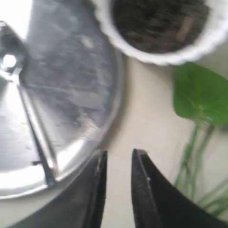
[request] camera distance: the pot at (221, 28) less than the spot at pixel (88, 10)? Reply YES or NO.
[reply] YES
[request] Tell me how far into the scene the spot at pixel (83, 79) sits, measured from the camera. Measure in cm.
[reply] It's about 28.0 centimetres away.
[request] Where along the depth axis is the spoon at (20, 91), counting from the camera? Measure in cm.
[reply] The spoon at (20, 91) sits about 28.2 centimetres away.
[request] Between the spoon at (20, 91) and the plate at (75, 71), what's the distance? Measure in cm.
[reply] 6.9 centimetres
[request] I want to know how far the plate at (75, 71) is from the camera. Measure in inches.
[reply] The camera is 11.0 inches from the plate at (75, 71).
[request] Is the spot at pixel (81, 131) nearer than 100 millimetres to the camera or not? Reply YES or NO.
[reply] NO
